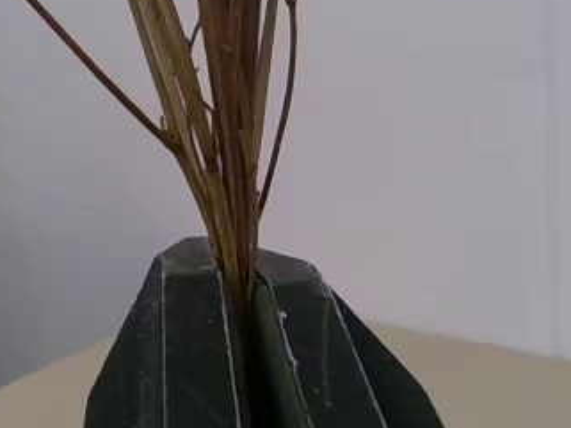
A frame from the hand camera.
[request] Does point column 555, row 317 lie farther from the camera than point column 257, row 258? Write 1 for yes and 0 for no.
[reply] 1
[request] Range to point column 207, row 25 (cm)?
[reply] 8.7 centimetres.
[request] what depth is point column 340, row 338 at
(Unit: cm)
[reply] Point column 340, row 338 sits about 7.1 centimetres away.
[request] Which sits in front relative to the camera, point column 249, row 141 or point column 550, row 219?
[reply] Point column 249, row 141 is closer to the camera.
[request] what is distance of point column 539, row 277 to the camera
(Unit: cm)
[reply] That's 63.4 centimetres.
